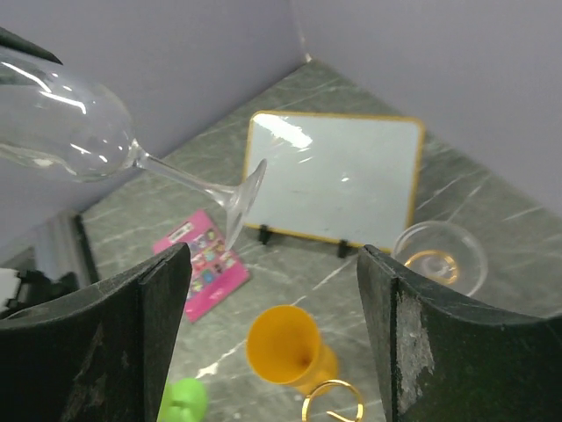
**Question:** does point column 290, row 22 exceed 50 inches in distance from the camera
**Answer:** no

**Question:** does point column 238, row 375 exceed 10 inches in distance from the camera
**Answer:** yes

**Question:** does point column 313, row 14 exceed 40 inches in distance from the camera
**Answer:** no

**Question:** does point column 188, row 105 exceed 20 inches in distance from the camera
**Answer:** yes

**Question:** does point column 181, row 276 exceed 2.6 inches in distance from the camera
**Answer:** yes

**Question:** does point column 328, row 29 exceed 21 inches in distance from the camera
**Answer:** yes

